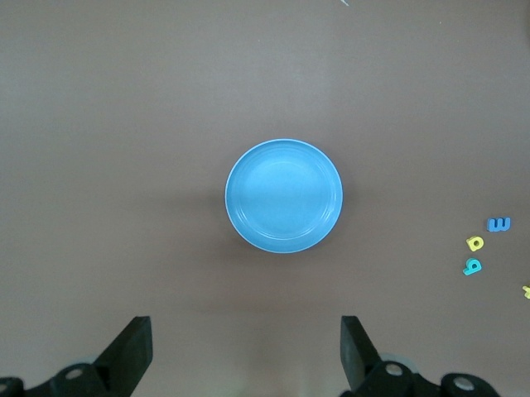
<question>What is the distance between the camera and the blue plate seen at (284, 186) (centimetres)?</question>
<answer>around 55.5 cm</answer>
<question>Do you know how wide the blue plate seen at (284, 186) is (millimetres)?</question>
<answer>around 196 mm</answer>
